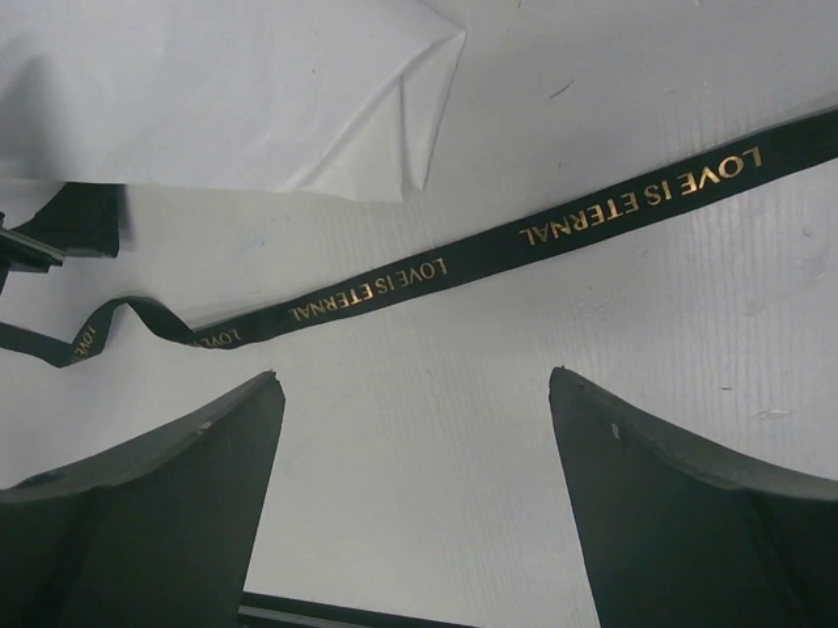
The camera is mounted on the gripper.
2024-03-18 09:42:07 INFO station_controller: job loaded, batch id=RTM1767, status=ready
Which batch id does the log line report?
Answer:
The batch id is RTM1767.
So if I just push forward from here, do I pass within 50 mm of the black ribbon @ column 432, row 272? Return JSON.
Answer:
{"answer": false}
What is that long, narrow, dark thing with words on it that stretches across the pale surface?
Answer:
It's a dark ribbon printed with the words "LOVE IS ETERNAL".
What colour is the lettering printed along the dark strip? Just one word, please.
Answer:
Gold
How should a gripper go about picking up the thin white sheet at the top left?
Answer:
Pinch it gently by its folded corner and lift slowly so it doesn't tear or crease further.
